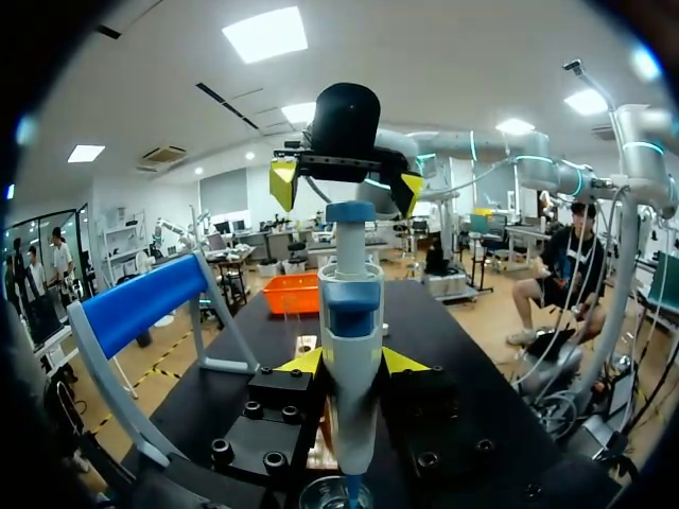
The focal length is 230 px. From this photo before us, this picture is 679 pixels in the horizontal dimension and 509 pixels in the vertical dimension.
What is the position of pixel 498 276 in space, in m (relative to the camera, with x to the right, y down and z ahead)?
(2.325, 0.169, 3.015)

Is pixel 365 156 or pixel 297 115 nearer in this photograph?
pixel 365 156

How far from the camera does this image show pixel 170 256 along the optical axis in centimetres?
259.0

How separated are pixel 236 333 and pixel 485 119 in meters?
4.393

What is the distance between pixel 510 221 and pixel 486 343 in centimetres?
368.4

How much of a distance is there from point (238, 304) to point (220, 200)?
4.017 m

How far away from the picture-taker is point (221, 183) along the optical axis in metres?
5.046

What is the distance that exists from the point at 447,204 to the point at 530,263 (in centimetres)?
269.8

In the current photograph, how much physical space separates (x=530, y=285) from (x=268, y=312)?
1762mm

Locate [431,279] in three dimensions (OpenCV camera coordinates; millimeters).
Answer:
(854, 148, 2287)

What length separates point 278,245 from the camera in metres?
4.279

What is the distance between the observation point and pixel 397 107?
2.772 m

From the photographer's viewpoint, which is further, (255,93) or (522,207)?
(522,207)

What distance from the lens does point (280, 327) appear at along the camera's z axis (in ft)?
2.038

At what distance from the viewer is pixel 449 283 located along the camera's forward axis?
2276mm

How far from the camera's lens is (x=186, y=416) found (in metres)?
0.262

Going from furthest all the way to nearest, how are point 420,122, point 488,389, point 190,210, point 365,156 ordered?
point 190,210 → point 420,122 → point 488,389 → point 365,156

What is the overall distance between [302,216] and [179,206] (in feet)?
10.952

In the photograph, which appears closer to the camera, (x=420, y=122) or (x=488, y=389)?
(x=488, y=389)

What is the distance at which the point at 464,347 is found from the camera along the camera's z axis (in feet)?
1.486

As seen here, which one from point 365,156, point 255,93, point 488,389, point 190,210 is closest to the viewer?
point 365,156

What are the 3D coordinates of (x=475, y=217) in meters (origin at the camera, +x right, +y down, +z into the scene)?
(1.566, -0.597, 2.474)

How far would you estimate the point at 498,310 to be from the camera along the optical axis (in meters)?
2.048
